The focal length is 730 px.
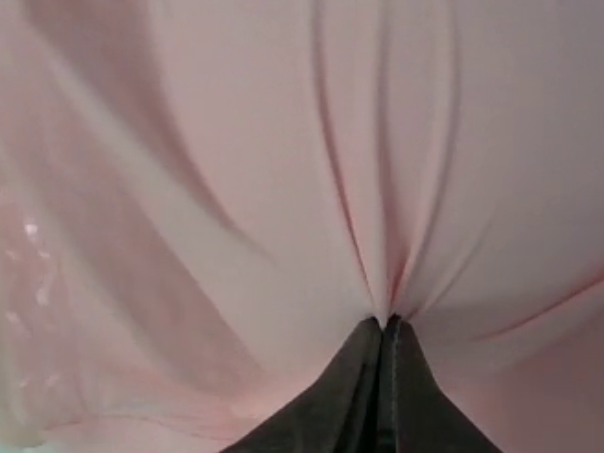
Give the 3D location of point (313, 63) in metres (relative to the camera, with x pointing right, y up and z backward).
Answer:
(0.003, 0.037, -0.165)

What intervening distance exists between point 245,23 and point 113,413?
3.96 inches

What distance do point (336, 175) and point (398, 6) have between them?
4.1cm

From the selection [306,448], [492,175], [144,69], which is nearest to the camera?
[306,448]

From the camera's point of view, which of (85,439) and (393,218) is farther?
(85,439)

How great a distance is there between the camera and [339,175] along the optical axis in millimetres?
162

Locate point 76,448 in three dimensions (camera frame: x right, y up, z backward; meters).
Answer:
(-0.058, -0.058, -0.196)

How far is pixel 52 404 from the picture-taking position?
0.190m

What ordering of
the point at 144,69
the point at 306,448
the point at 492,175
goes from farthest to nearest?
the point at 144,69 > the point at 492,175 > the point at 306,448

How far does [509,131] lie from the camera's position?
0.158 metres

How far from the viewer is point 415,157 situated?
6.22 inches

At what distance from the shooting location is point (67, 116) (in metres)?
0.176

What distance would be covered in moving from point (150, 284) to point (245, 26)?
6.4 centimetres

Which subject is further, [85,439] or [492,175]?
[85,439]

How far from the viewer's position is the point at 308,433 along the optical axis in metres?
0.088

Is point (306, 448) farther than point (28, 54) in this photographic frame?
No

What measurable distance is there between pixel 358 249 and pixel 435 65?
0.044 meters

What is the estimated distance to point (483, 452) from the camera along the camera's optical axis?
0.259 feet

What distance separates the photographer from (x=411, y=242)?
0.156 m

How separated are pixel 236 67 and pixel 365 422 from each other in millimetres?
103

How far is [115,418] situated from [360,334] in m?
0.084

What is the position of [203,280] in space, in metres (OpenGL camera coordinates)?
(-0.023, -0.013, -0.175)

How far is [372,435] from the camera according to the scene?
0.290ft
